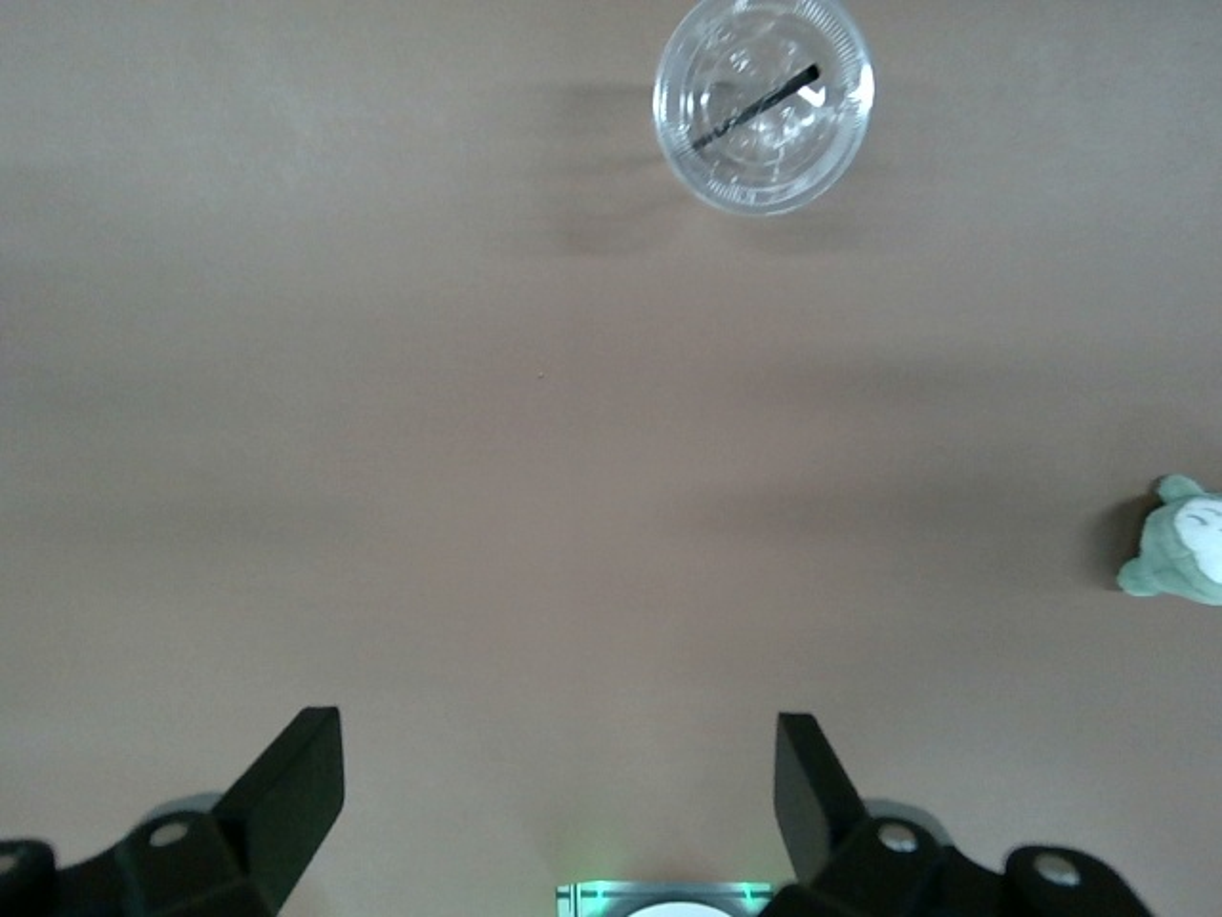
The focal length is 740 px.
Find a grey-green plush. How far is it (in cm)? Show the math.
Position in the image: (1175, 543)
Endpoints: (1168, 595), (1183, 477)
Size in pixels = sqrt((1183 - 1168)**2 + (595 - 477)**2) = 119 px
True size ~ 8.6 cm
Distance from the camera = focal length * true size / size in pixels = 740 * 8.6 / 119 = 53.5 cm
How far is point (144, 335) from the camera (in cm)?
50.4
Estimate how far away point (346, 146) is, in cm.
46.6
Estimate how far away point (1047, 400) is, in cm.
51.6
